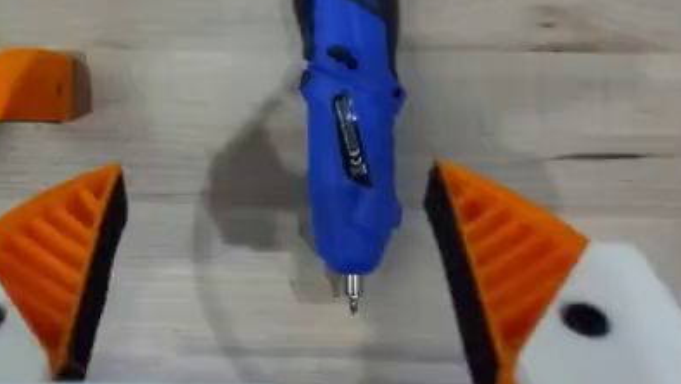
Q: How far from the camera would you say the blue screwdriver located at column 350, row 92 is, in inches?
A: Maybe 12.7 in.
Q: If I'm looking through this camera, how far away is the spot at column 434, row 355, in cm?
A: Looks like 38.3 cm.
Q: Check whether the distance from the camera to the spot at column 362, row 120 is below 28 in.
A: Yep
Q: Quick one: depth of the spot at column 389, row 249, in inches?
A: Maybe 14.8 in.
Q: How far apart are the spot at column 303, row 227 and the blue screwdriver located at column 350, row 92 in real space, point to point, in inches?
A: That's roughly 3.6 in.
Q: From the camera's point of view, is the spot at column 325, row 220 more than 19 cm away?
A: Yep
